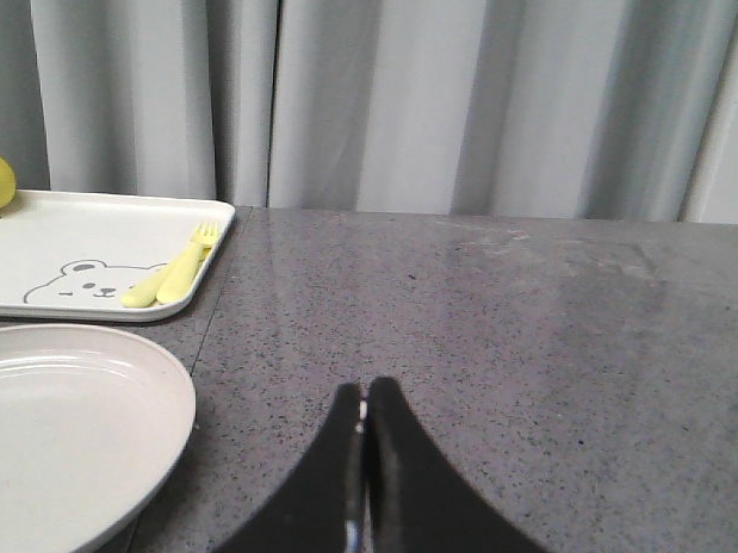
pixel (153, 414) depth (from camera): 34 centimetres
depth reading for pixel (376, 247): 62 centimetres
pixel (39, 460) camera range: 31 centimetres
pixel (482, 147)/pixel (105, 517) farther from lens: pixel (482, 147)
pixel (730, 392) distance to camera: 41 centimetres
distance from camera to pixel (60, 343): 37 centimetres
